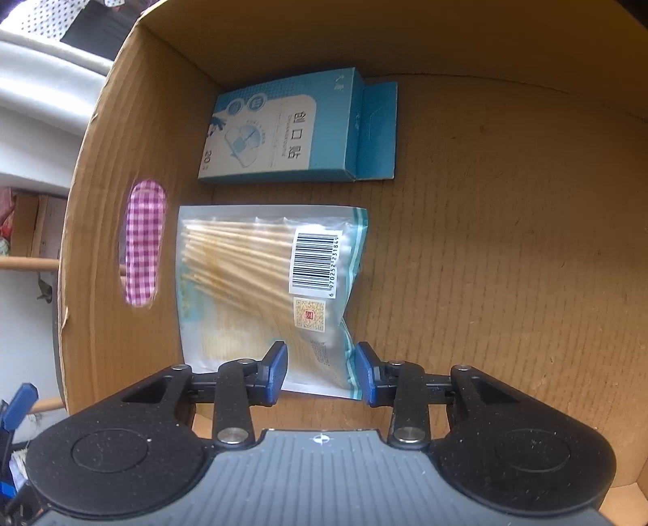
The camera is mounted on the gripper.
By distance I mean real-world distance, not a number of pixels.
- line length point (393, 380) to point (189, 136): 0.180 meters
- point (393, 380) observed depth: 0.090 meters
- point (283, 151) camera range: 0.156 meters
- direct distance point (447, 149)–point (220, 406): 0.156 meters
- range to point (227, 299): 0.160 meters
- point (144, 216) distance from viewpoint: 0.148 meters
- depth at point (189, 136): 0.166 meters
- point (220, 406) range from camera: 0.067 meters
